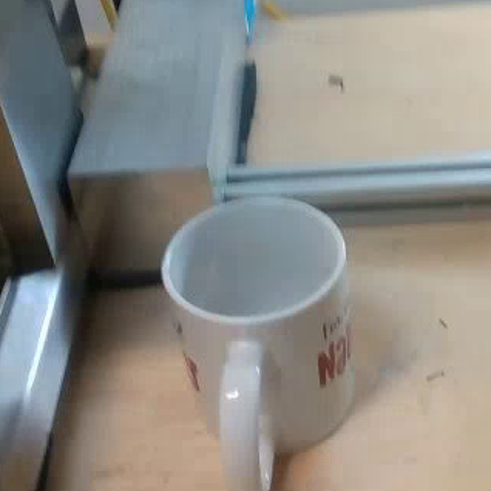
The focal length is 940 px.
1. how big is the white mug @ (x=255, y=267) lengthwise
(Unit: mm) No need to be exact.
about 116 millimetres
2. For the white mug @ (x=255, y=267), is its width over 170 millimetres?
no
